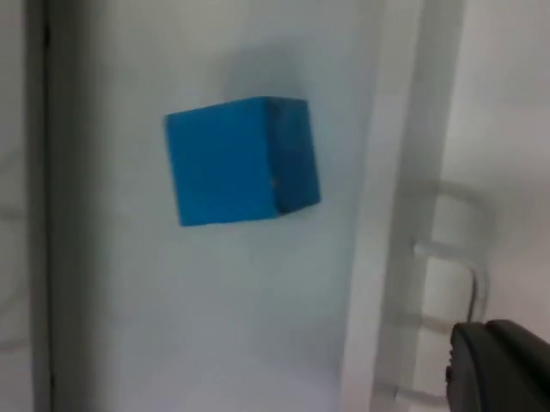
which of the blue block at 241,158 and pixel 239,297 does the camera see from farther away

Pixel 239,297.

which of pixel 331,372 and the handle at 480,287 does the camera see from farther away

Pixel 331,372.

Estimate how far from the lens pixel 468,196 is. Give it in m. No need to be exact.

0.22 m.

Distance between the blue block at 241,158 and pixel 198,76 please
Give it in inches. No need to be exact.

4 in.

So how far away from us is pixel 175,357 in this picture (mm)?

328 mm.

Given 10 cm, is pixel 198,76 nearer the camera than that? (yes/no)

No.

